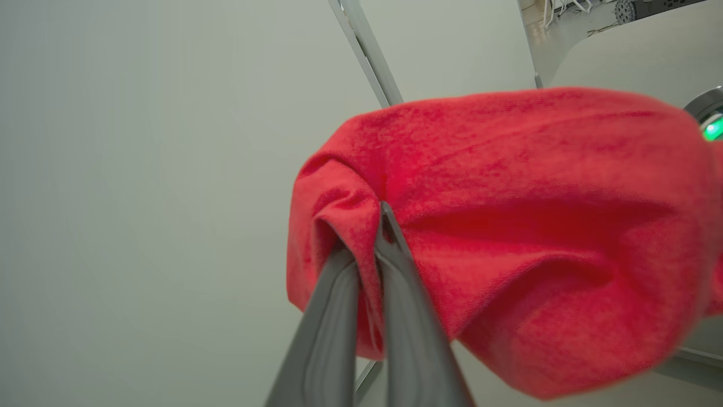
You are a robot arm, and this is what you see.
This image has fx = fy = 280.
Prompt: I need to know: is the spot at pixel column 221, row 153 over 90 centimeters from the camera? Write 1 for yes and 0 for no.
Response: 0

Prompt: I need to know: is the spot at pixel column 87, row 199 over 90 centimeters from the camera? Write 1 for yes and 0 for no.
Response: 0

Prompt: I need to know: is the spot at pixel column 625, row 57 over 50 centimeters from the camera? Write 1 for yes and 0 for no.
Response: 1

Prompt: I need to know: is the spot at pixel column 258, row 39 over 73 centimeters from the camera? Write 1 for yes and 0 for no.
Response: 0

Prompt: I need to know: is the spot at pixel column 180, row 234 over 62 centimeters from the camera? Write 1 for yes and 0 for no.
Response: 0

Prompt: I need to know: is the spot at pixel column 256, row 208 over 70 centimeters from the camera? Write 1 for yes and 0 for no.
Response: 0

